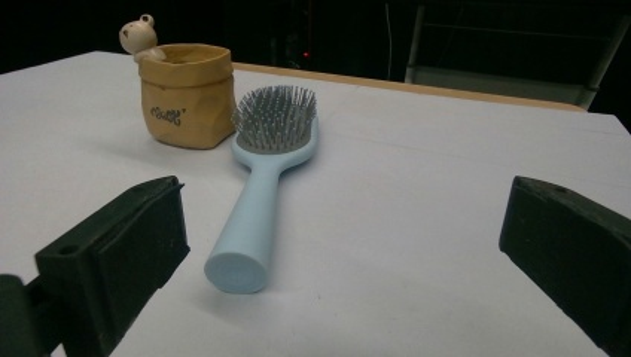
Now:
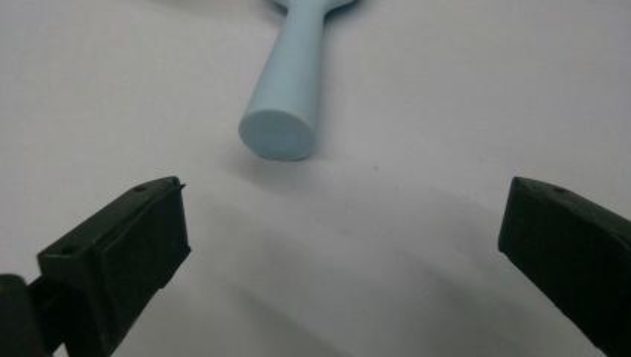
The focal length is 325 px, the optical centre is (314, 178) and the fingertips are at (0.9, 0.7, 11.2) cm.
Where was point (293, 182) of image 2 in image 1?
[248, 312]
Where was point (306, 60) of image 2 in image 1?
[262, 211]
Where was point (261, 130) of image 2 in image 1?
[223, 268]
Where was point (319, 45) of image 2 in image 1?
[274, 199]
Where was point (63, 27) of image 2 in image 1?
[62, 182]
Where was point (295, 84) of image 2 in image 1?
[252, 231]
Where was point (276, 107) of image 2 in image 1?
[236, 250]
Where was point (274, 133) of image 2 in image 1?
[234, 270]
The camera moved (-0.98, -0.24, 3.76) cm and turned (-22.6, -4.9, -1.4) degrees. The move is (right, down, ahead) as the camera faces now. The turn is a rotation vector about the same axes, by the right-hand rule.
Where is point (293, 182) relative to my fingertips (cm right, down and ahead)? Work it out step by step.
Match in image 1: (248, 312)
Lens distortion: small, but the point shifts too little to triangulate reliably
Estimated depth ≈ 13.5 cm
Right of the camera = (x - centre x) × depth / focal length = (293 - 314) × 13.5 / 325 = -0.9 cm
Down from the camera = (y - centre y) × depth / focal length = (182 - 178) × 13.5 / 325 = 0.2 cm
Offset = (right, down, depth) - fingertips = (-0.9, 0.2, 13.5) - (0.9, 0.7, 11.2) = (-1.8, -0.5, 2.3) cm
If I closed now, would that point be between the fingertips? no
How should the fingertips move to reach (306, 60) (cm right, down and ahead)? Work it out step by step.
Match in image 1: (262, 211)
Lens distortion: small, but the point shifts too little to triangulate reliably
Estimated depth ≈ 14.3 cm
Right of the camera = (x - centre x) × depth / focal length = (306 - 314) × 14.3 / 325 = -0.4 cm
Down from the camera = (y - centre y) × depth / focal length = (60 - 178) × 14.3 / 325 = -5.2 cm
Offset = (right, down, depth) - fingertips = (-0.4, -5.2, 14.3) - (0.9, 0.7, 11.2) = (-1.3, -5.9, 3.1) cm
If I closed now, would that point be between the fingertips? no
